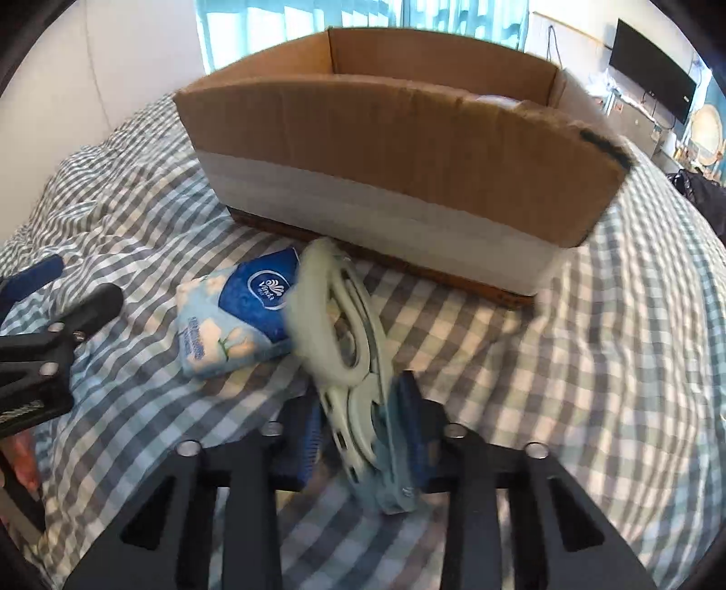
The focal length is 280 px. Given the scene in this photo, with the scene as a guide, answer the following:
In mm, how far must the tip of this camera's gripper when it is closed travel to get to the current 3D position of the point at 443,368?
38

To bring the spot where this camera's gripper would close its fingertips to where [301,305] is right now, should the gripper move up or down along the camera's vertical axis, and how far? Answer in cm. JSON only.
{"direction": "up", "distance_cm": 3.6}

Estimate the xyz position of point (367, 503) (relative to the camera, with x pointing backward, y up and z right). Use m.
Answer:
(-0.089, -0.077, 0.002)

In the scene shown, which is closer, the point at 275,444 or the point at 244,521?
the point at 244,521

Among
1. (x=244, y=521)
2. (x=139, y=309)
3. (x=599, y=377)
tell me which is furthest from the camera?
(x=139, y=309)

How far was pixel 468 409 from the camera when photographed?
0.11 metres

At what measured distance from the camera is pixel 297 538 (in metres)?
0.08

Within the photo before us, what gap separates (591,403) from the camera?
94 mm

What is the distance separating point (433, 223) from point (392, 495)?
109mm

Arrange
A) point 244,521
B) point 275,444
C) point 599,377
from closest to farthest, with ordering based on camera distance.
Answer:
point 244,521 → point 275,444 → point 599,377

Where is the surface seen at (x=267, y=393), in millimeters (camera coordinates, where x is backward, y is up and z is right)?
(-120, -41, -44)

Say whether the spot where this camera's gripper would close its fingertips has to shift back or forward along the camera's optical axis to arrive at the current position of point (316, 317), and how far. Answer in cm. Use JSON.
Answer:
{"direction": "back", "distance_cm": 2.6}

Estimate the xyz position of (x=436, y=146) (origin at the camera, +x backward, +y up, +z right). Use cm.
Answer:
(-8.0, 5.2, 2.4)

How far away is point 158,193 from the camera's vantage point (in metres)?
0.19

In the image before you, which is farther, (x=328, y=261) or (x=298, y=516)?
(x=328, y=261)

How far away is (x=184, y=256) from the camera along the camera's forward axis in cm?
16.7

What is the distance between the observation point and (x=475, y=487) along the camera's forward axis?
54mm

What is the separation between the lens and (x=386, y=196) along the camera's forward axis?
108mm

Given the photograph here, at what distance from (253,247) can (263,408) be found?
10.1 centimetres

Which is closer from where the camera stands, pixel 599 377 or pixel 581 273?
pixel 599 377

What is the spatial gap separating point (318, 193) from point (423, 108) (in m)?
0.07

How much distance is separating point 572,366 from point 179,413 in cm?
19.4

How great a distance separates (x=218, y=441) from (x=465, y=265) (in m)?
0.14

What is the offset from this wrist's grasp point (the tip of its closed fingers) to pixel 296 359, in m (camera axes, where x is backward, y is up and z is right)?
(-0.003, 0.010, -0.034)

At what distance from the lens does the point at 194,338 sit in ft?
0.37

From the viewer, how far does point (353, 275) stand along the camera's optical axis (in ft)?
0.44
